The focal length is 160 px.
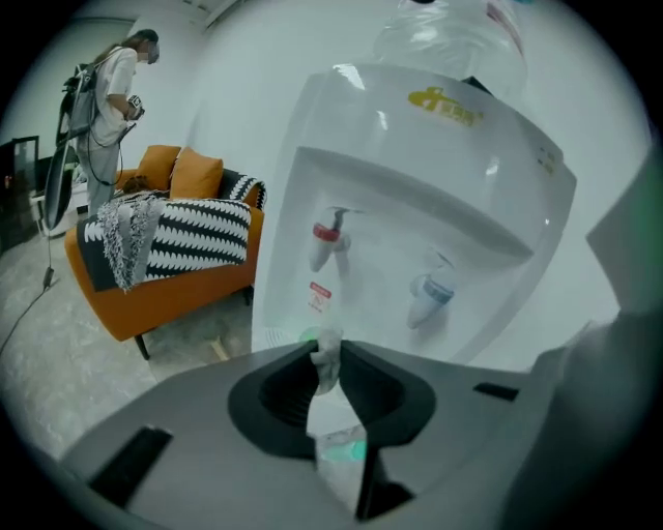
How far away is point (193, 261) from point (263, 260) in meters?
0.358

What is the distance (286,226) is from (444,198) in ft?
0.537

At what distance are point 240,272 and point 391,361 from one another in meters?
0.696

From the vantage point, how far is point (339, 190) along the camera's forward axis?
0.480ft

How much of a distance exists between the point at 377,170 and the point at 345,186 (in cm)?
3.5

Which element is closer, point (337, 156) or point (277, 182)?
point (337, 156)

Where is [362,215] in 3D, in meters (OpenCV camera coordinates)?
(0.033, -0.051, 0.156)

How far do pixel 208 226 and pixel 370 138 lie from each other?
0.498 m

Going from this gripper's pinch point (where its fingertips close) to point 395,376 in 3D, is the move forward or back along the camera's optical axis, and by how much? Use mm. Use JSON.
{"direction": "back", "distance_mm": 56}

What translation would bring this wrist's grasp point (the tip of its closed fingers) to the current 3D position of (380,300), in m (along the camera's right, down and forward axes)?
(0.053, -0.010, 0.071)

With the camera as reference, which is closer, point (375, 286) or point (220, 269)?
point (375, 286)

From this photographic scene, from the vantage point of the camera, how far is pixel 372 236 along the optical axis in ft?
0.527

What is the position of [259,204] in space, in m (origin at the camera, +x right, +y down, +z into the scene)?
(-0.307, -0.264, 0.618)

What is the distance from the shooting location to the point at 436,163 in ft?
0.308

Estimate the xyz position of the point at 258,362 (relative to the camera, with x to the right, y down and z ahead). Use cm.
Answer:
(-3.5, 4.8, 6.5)

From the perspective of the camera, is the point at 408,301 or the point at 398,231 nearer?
the point at 398,231

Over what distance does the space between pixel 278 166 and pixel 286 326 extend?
24.9 centimetres

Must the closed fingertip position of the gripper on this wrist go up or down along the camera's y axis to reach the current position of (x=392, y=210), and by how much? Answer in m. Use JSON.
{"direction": "up", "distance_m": 0.105}

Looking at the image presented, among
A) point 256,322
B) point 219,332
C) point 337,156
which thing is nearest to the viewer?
point 337,156

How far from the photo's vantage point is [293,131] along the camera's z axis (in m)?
0.136

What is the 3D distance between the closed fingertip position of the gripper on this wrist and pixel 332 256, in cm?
10.6

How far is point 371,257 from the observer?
170mm

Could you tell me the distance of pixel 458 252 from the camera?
12.0 cm

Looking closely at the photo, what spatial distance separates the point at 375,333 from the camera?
0.195 meters

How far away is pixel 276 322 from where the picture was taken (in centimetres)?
26.0

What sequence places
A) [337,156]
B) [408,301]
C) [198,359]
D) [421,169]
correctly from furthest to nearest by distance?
[198,359] → [408,301] → [337,156] → [421,169]

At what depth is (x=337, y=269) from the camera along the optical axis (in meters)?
0.195
